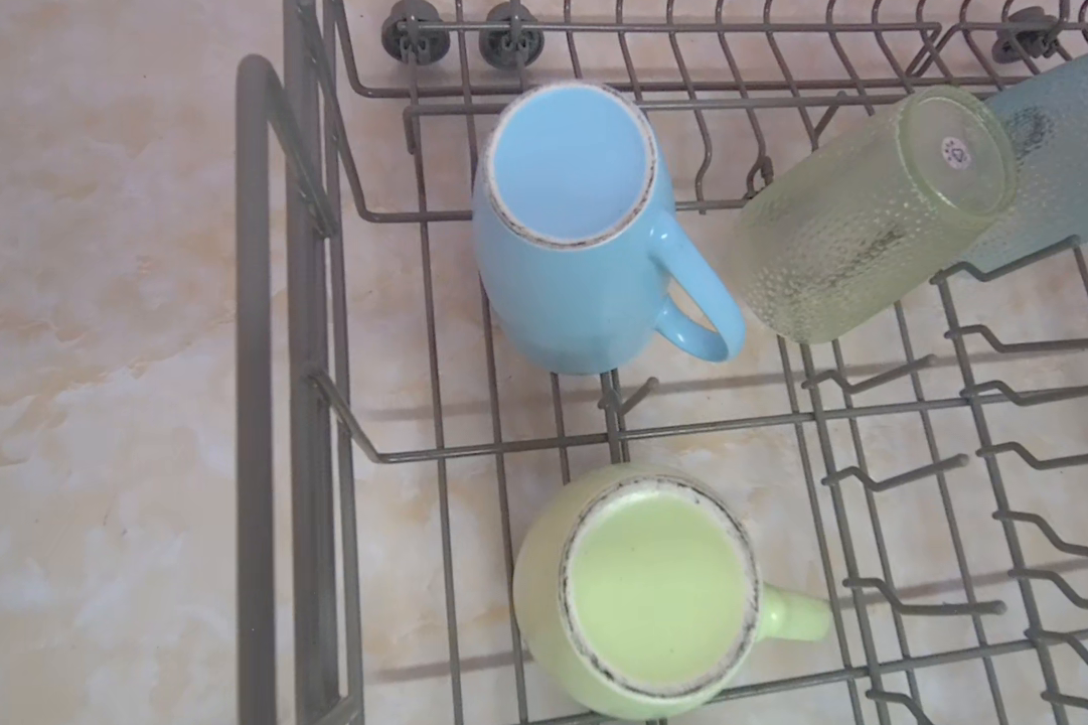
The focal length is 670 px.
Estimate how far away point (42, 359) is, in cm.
31.3
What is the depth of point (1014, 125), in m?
0.293
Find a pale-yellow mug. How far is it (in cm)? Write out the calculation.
Position in the image: (648, 590)
Edges: (566, 693), (736, 519)
Span in the image = sqrt((736 - 566)^2 + (693 - 519)^2) = 243 px
Physical span ≈ 6.7 cm
Distance = focal length * physical span / span in the image = 670 * 6.7 / 243 = 18.5 cm
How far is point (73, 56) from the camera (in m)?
0.354
